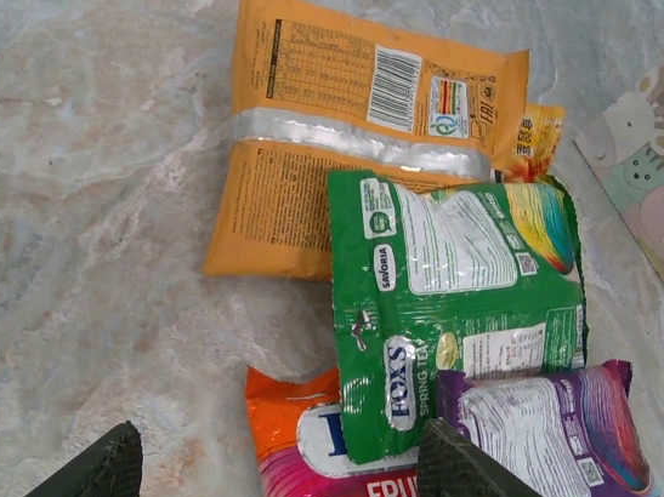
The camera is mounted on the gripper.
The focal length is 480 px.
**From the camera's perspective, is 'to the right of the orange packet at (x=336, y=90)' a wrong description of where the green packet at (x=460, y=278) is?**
No.

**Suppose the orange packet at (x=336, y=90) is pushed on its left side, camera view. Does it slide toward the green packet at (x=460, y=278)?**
Yes.

